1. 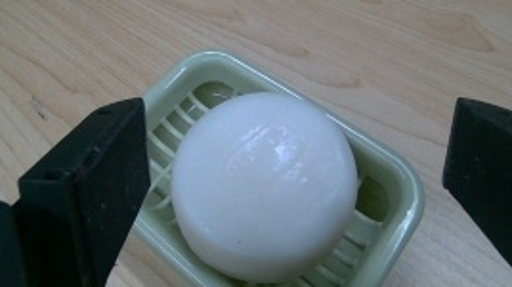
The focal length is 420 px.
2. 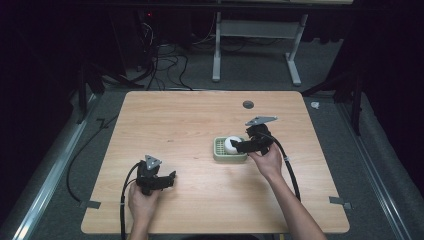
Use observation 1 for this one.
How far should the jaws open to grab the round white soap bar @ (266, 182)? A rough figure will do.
0.06 m
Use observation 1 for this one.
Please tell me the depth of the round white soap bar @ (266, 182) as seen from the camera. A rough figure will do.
0.14 m
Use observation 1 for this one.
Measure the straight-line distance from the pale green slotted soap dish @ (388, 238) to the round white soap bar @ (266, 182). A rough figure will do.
0.05 m
